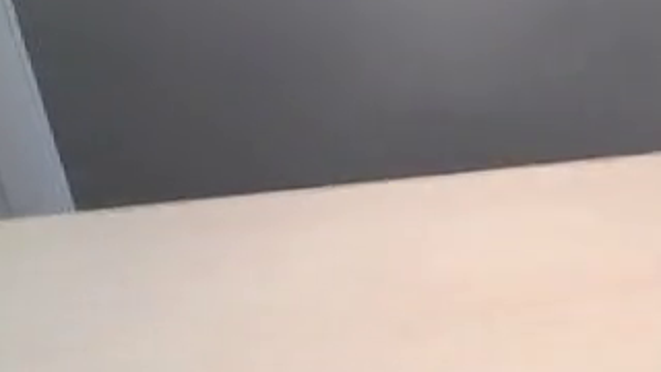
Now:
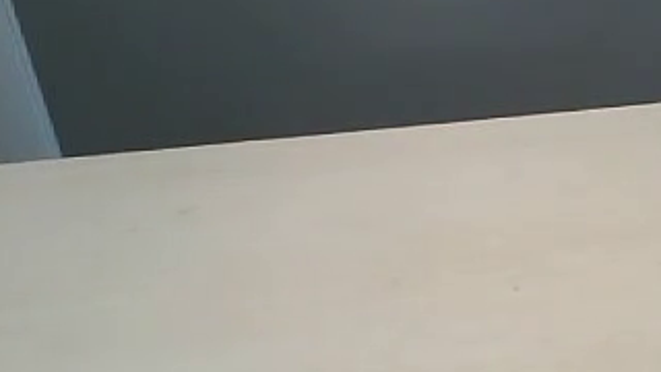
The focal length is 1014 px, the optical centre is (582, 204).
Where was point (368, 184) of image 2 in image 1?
[383, 231]
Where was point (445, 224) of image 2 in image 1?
[458, 270]
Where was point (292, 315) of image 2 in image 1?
[308, 361]
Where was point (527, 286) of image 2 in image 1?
[540, 332]
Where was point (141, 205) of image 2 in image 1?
[160, 252]
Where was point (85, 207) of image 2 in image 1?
[105, 254]
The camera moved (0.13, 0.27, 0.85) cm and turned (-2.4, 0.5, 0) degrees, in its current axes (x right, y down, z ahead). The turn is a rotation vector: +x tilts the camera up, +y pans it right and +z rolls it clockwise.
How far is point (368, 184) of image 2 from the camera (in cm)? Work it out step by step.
Same point in image 1: (383, 231)
Lens distortion: small
Corrected for the turn = (383, 231) rotated by (2.4, -0.5, 0) degrees = (374, 189)
Disparity in x = 374 - 368 = 6 px, too small to triangulate
Estimated depth ~ 63.5 cm
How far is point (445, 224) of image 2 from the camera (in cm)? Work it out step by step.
Same point in image 1: (458, 270)
Lens distortion: small
Corrected for the turn = (458, 270) rotated by (2.4, -0.5, 0) degrees = (449, 227)
Disparity in x = 449 - 445 = 4 px, too small to triangulate
Estimated depth ~ 58.4 cm
